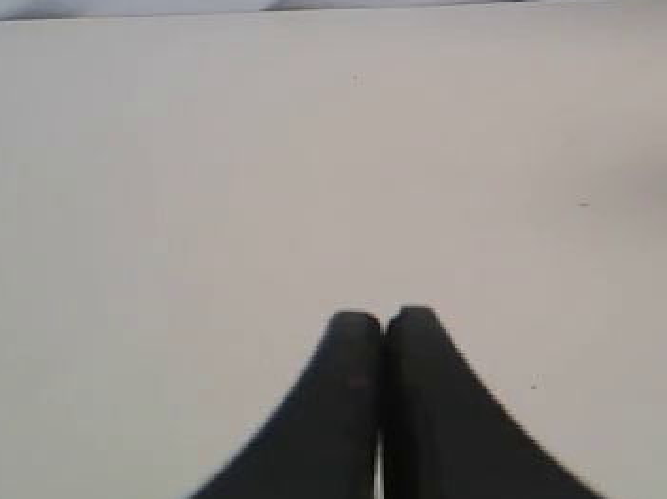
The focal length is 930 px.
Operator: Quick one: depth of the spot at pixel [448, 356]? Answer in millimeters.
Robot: about 107 mm
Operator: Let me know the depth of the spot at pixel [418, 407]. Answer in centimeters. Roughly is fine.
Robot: about 9 cm
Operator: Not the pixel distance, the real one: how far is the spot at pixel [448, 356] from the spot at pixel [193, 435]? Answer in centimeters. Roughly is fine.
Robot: about 28 cm
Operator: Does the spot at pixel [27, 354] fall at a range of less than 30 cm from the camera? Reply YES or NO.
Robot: NO
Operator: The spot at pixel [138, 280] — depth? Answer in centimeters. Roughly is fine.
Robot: about 45 cm
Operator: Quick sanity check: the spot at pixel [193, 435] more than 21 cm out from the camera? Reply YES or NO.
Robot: YES
